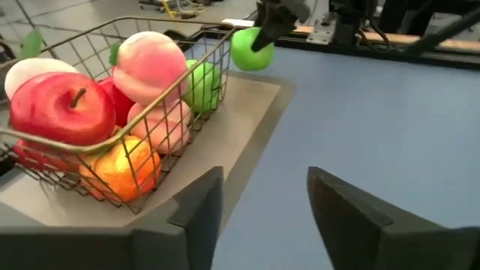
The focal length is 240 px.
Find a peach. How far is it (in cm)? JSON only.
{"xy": [151, 67], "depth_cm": 22.4}
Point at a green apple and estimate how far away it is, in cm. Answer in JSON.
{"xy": [202, 94], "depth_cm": 34.1}
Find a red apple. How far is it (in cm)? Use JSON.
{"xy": [62, 109], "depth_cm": 22.4}
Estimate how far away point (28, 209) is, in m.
0.28
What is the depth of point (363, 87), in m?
0.45
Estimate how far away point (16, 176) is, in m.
0.31
